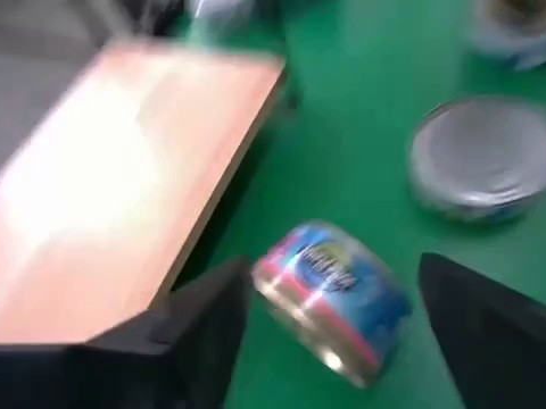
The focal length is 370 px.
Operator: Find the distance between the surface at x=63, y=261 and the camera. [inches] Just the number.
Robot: 10.0
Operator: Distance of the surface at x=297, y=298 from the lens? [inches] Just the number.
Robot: 5.9
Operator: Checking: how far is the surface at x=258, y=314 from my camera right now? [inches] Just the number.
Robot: 9.5
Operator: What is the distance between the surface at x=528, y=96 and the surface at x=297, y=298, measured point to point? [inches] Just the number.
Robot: 9.3
